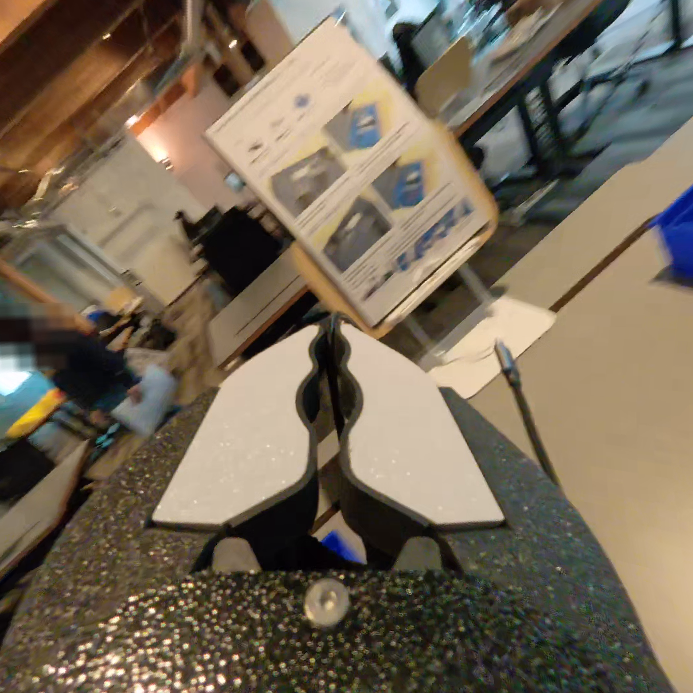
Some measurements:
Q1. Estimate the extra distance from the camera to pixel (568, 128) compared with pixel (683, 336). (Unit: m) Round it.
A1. 2.2

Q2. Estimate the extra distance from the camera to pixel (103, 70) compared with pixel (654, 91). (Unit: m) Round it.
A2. 2.6

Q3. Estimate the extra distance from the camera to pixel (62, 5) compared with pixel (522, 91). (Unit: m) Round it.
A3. 1.9

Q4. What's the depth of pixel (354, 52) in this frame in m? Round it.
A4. 0.6

